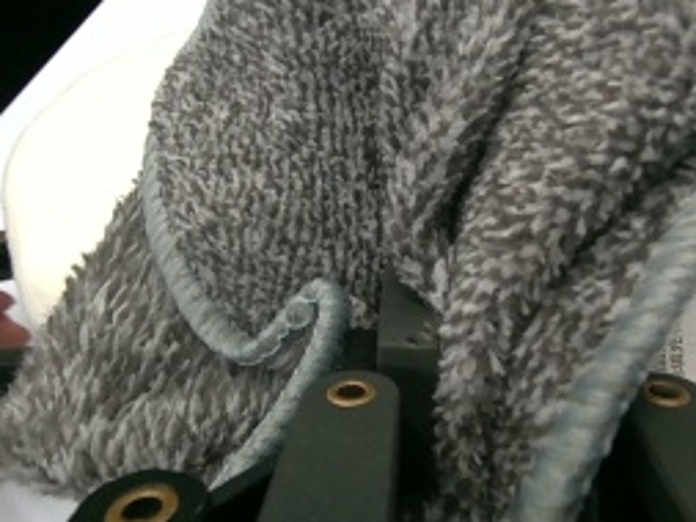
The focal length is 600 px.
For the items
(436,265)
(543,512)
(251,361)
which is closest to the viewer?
(543,512)

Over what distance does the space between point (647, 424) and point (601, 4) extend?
0.053 m

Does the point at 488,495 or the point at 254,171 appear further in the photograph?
the point at 254,171

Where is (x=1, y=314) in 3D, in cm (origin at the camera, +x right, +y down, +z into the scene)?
(-16.4, 2.6, 30.6)

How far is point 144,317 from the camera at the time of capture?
0.413 ft

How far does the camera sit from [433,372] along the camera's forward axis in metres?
0.078

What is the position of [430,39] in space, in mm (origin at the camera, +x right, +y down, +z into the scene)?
(12, -32, 87)

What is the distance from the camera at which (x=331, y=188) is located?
4.07 inches

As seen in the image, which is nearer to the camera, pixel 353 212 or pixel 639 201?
pixel 639 201

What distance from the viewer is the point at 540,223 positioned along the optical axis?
71mm

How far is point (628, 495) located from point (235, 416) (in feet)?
0.216

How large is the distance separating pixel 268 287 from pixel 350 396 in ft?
0.130

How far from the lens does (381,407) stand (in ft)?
0.233

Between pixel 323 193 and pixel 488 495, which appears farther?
pixel 323 193

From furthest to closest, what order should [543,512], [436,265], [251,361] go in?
[251,361]
[436,265]
[543,512]

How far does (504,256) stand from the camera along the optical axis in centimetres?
7.3

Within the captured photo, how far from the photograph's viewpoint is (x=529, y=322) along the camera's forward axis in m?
0.073

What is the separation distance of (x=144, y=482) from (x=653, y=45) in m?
0.075

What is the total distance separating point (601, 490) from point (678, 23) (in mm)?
58

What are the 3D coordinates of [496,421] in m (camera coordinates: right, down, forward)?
(0.019, 0.020, 0.074)

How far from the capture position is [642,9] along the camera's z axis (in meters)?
0.069

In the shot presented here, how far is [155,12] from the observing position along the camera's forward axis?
48.7cm

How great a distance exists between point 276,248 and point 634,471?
69 mm
